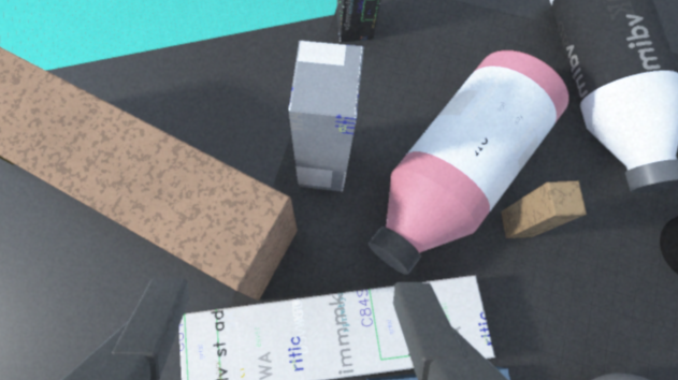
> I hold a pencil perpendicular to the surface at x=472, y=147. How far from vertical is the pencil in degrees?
3
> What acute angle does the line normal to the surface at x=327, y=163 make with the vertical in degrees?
90
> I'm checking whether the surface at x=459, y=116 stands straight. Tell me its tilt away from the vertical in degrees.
51
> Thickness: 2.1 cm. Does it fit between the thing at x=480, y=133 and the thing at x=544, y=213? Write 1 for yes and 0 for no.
0
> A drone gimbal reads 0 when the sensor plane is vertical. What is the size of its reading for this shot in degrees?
74
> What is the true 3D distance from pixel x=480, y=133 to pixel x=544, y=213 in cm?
5.7
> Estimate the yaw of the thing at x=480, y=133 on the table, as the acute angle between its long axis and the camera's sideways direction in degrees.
52
